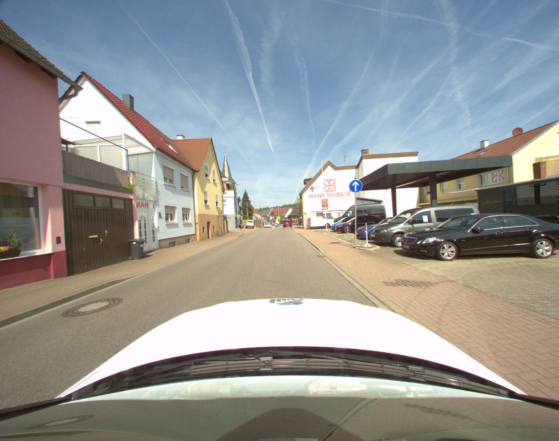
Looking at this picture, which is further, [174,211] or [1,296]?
[174,211]

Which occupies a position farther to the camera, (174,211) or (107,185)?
(174,211)

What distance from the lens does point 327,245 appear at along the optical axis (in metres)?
11.4

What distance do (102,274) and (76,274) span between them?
88cm

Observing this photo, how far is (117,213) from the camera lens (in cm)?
896

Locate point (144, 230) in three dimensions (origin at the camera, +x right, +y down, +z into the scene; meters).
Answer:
(-7.64, 0.63, 11.51)

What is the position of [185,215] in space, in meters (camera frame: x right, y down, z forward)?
(-7.90, -0.33, 16.85)

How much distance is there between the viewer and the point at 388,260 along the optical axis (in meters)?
7.11

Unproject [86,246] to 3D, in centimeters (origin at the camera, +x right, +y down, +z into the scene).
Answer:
(-698, 96, 741)

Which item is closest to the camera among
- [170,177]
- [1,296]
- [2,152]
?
[1,296]

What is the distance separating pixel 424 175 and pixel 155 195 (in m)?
17.4

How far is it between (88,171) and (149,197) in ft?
13.7

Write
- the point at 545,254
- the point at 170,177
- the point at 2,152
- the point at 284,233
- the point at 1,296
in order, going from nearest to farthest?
the point at 1,296
the point at 2,152
the point at 545,254
the point at 170,177
the point at 284,233

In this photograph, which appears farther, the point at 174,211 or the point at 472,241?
the point at 174,211

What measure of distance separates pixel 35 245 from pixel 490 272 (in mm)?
12381

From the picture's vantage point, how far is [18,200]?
19.7ft

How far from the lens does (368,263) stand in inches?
270

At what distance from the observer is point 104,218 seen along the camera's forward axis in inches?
326

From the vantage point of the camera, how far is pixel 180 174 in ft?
52.4

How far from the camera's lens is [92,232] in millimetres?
7644

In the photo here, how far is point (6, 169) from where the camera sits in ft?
17.2

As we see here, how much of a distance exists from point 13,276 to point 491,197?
85.6 ft

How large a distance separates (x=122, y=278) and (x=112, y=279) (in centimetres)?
23
